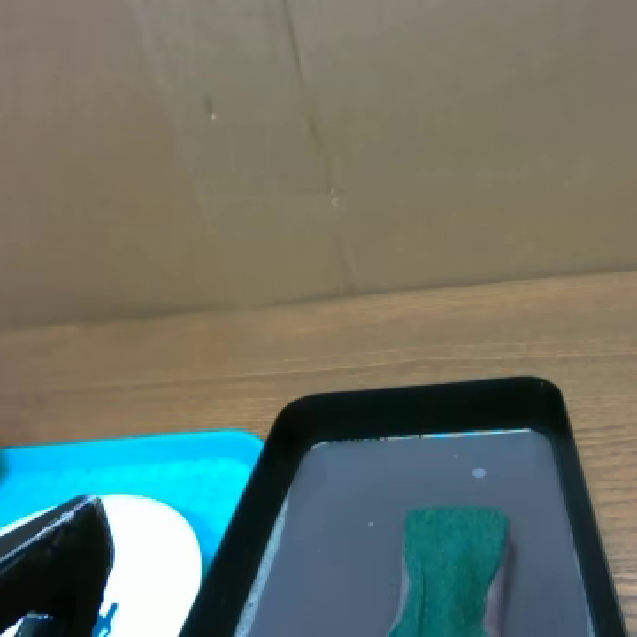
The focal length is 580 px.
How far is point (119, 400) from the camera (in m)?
0.536
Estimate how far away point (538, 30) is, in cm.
50.6
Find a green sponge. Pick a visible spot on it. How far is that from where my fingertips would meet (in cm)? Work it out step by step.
Where the fingertips would meet: at (381, 527), depth ≈ 9.5 cm
Green sponge: at (455, 540), depth ≈ 28.3 cm
Forward = object depth − fingertip depth = 28.3 − 9.5 = 18.8 cm
Right of the fingertips ≈ 3.6 cm
Down from the fingertips ≈ 7.6 cm
Distance = √(forward² + right² + down²) = √(18.8² + 3.6² + 7.6²) = 20.6 cm
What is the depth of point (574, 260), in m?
0.608
